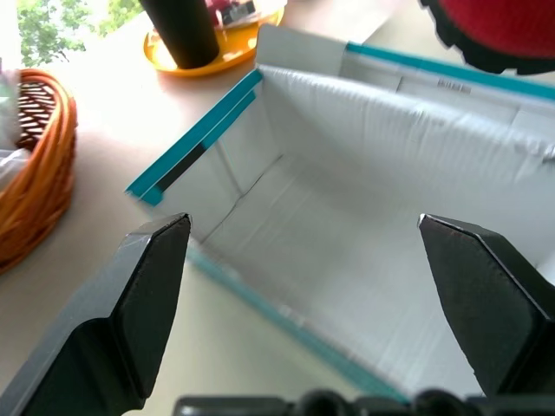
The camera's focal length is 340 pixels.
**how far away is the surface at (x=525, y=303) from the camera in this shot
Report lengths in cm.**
It's about 6.1 cm away.

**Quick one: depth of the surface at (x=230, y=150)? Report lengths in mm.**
Maybe 242 mm.

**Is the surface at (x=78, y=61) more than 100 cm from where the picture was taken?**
no

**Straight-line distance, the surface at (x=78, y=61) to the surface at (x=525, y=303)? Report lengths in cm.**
It comes to 53.4 cm.

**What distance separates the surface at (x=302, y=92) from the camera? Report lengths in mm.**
Around 224 mm.

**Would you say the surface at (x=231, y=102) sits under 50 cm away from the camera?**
yes

